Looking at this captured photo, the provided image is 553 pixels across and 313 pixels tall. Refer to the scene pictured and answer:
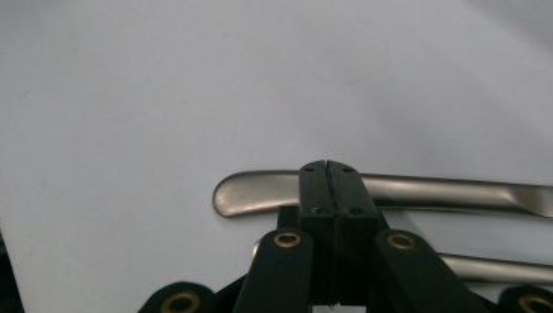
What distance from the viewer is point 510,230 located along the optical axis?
0.105 m

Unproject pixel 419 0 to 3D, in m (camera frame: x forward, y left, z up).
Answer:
(0.153, -0.068, 0.074)

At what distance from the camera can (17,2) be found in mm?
211

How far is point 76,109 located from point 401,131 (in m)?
0.153

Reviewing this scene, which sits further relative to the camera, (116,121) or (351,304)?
(116,121)

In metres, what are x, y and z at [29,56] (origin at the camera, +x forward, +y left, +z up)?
(0.188, 0.137, 0.055)

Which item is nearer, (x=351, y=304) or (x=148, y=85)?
(x=351, y=304)

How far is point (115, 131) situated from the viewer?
154mm

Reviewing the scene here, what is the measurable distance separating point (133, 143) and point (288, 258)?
0.365 ft

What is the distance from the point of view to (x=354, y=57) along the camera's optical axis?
0.478 feet

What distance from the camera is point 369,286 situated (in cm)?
7.1

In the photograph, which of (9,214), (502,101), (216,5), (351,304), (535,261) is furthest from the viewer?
(216,5)

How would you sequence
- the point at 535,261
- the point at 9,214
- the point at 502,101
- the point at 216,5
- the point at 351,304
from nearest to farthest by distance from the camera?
the point at 351,304 → the point at 535,261 → the point at 502,101 → the point at 9,214 → the point at 216,5

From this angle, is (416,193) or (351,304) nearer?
(351,304)

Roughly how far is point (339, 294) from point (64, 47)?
195 millimetres

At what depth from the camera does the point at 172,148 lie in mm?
144

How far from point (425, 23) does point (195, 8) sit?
0.385 ft

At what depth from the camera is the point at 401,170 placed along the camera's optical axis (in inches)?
4.75

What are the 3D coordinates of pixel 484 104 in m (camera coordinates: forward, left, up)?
(0.125, -0.082, 0.021)

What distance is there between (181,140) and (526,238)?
0.443ft

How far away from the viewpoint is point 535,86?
4.90 inches

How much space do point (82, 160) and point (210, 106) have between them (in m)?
0.063

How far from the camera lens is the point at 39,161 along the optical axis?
0.155 metres
